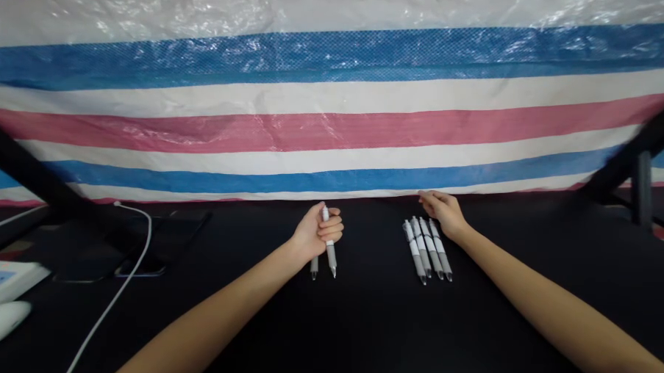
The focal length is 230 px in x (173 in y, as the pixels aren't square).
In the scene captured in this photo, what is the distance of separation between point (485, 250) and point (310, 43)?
0.432 meters

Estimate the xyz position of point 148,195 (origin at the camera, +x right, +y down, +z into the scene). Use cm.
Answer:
(-37.8, 2.2, 50.4)

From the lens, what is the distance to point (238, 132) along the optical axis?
1.111ft

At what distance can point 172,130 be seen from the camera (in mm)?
336

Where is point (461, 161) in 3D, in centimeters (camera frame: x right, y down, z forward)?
(22.5, -5.7, 38.8)

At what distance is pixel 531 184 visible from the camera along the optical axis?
0.475 meters

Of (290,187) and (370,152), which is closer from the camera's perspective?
(370,152)

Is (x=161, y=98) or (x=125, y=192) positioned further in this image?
(x=125, y=192)

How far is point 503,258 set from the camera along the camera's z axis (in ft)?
1.087

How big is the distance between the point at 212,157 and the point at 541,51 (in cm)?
47.4

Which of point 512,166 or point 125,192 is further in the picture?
point 125,192

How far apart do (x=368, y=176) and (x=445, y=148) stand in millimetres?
142

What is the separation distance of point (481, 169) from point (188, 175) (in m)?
0.528

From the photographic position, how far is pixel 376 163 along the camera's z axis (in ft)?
1.258

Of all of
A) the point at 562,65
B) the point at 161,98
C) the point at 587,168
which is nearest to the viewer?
the point at 562,65

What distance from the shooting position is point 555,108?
317mm

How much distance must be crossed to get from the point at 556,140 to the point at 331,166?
1.302 ft

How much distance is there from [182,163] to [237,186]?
100 mm

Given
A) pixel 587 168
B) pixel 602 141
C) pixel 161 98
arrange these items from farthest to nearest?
pixel 587 168
pixel 602 141
pixel 161 98

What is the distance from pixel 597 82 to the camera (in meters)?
0.284

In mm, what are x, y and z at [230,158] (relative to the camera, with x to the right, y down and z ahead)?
(-160, -60, 369)

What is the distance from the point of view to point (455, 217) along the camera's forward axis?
391 mm

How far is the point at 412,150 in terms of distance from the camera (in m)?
0.365
